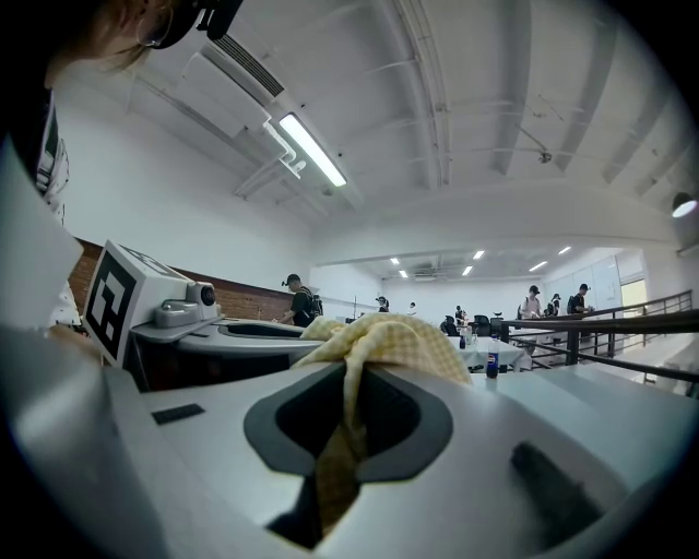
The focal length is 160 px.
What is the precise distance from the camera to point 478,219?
2.28 meters

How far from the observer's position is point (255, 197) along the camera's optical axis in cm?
239.7

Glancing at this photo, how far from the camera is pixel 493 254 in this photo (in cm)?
444.0

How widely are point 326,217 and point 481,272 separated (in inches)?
199.87

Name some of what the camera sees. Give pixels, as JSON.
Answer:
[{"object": "cloth", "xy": [383, 335]}]

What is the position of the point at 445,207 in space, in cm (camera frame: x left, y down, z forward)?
(-160.5, -126.2, 255.5)

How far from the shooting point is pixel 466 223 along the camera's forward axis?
2.35 meters

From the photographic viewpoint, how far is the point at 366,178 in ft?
8.63

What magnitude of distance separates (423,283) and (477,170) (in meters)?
3.72

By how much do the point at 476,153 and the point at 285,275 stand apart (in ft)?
13.21

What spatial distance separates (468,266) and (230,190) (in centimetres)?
621.7

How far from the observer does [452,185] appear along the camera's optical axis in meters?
2.47

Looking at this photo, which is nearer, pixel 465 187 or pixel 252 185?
pixel 252 185

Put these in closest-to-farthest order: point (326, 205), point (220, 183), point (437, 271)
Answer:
point (220, 183) → point (326, 205) → point (437, 271)

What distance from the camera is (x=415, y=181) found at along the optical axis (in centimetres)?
264.3

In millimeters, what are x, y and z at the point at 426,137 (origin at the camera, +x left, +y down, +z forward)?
(-956, -1891, 1662)

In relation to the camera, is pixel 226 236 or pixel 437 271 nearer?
pixel 226 236

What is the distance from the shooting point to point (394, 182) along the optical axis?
2705 mm
